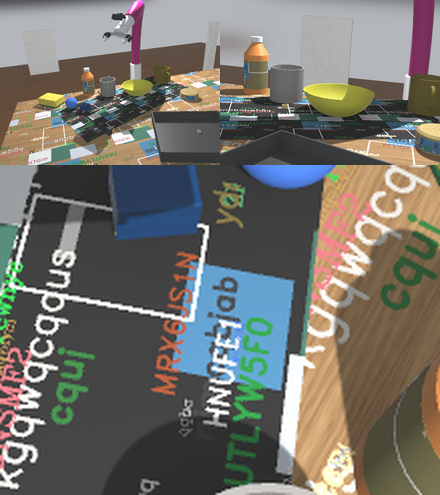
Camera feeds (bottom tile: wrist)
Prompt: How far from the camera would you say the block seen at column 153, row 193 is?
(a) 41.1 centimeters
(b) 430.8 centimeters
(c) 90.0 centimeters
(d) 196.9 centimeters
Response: (a) 41.1 centimeters

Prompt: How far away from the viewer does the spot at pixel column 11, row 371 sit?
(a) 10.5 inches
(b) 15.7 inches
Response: (b) 15.7 inches

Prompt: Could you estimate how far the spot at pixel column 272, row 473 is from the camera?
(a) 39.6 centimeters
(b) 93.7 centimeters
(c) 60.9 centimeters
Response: (a) 39.6 centimeters

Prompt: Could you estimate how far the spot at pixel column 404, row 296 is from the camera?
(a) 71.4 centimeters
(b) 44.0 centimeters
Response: (b) 44.0 centimeters

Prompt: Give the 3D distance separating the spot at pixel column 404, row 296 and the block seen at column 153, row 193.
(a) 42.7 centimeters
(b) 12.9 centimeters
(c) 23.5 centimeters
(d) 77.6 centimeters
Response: (b) 12.9 centimeters

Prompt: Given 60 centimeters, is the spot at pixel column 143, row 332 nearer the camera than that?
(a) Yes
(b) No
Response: (a) Yes

